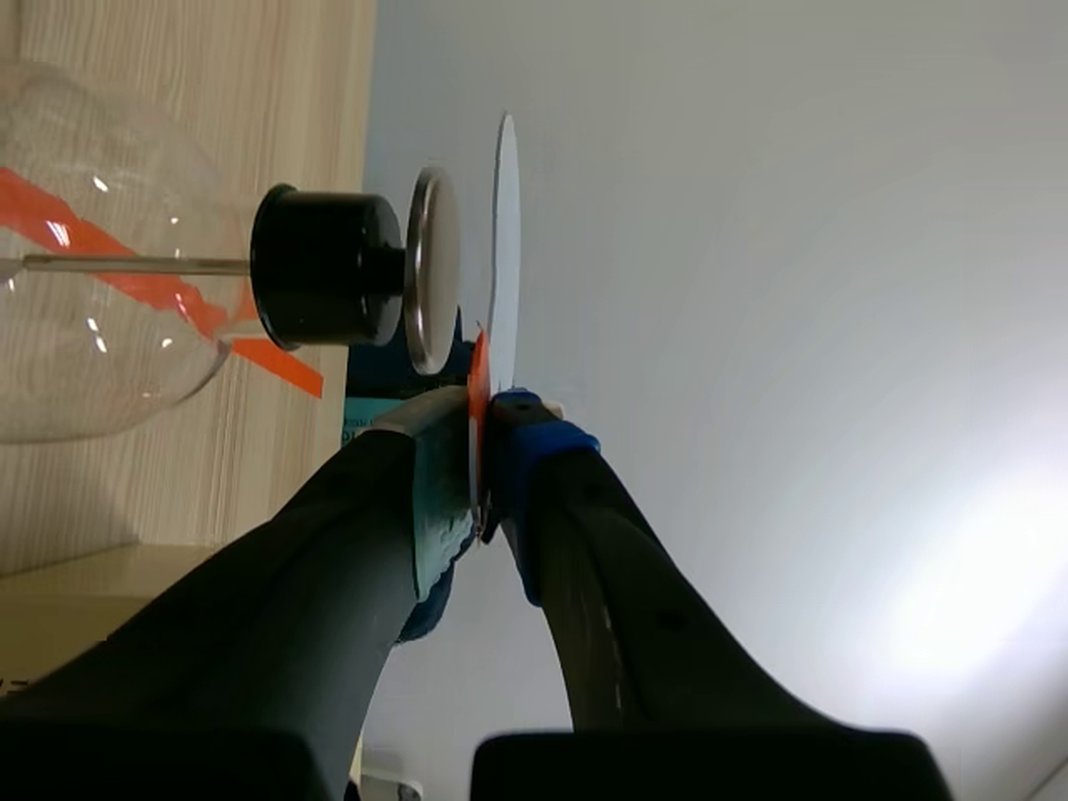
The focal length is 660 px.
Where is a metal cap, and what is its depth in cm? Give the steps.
Location: (431, 254)
Opposite edges: (431, 167), (431, 374)
Span in pixels = 374 - 167 = 207 px
Real span: about 4.7 cm
Distance from the camera = focal length * real span / span in pixels = 660 * 4.7 / 207 = 15.0 cm
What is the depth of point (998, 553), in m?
1.404
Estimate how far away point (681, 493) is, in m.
1.343
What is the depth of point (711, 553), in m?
1.443
